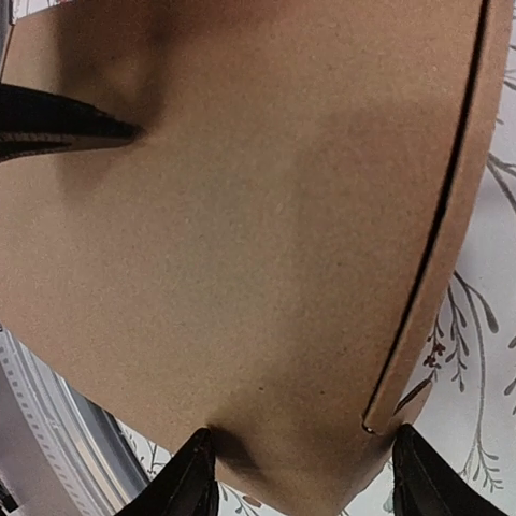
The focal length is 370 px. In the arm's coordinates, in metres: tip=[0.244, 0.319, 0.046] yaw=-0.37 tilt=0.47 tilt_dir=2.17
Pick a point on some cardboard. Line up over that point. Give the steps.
Cardboard: at (237, 273)
Where the gripper would land: (303, 445)
Offset right in the image ≈ -0.008 m
Offset up in the image ≈ 0.052 m
Image right, in the arm's axes = (cos(yaw), sin(yaw)) = (cos(-0.37), sin(-0.37)) = (0.932, -0.362)
Image up, in the arm's axes = (-sin(yaw), cos(yaw)) = (0.362, 0.932)
Move = offset right · image right + offset up · image up = -0.008 · (0.932, -0.362) + 0.052 · (0.362, 0.932) = (0.011, 0.051) m
New position = tip + move = (0.244, 0.319) + (0.011, 0.051) = (0.255, 0.370) m
Length of the move = √(0.011² + 0.051²) = 0.052 m
Lined up before the move (within 0.02 m)? 0.052 ≥ 0.02, so no
